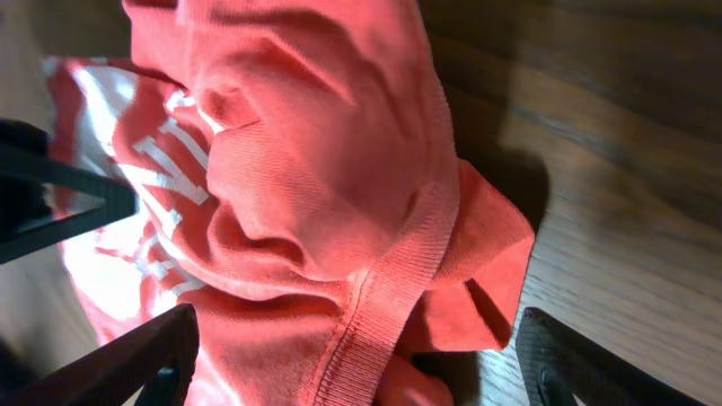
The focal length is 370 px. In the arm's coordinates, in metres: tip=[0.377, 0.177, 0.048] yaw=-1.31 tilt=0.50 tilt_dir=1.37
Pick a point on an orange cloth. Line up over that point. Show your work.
Orange cloth: at (340, 244)
Spot straight below the gripper: (374, 315)
Error right in the picture ≈ -0.007 m
Error up in the picture ≈ 0.023 m
Picture right, in the arm's axes = (cos(yaw), sin(yaw)) = (cos(-1.31), sin(-1.31)) = (0.258, -0.966)
Picture up, in the arm's axes = (-sin(yaw), cos(yaw)) = (0.966, 0.258)
Move = error right × picture right + error up × picture up = -0.007 × (0.258, -0.966) + 0.023 × (0.966, 0.258) = (0.020, 0.013) m
New position = tip + move = (0.377, 0.177) + (0.020, 0.013) = (0.397, 0.190) m
Length of the move = √(0.020² + 0.013²) = 0.024 m
Lined up already (within 0.02 m)? 0.024 ≥ 0.02, so no
